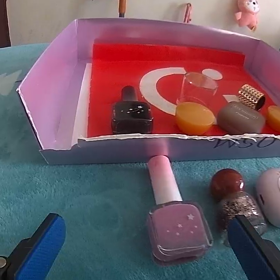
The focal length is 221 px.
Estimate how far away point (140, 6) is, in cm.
100.7
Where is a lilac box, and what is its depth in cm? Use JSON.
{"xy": [62, 78], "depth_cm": 21.7}
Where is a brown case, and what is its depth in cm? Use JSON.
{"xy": [241, 117], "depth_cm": 20.3}
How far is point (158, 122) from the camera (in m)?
0.211
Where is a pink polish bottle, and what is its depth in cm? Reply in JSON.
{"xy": [177, 227], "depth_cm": 11.9}
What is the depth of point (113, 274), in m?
0.113
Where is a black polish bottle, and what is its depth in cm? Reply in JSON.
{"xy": [132, 112], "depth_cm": 18.0}
